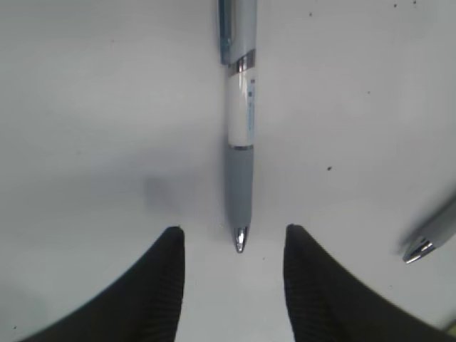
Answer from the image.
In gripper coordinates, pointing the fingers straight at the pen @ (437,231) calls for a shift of 10.2 centimetres right and 2.4 centimetres down.
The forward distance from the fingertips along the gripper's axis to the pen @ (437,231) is 5.1 centimetres.
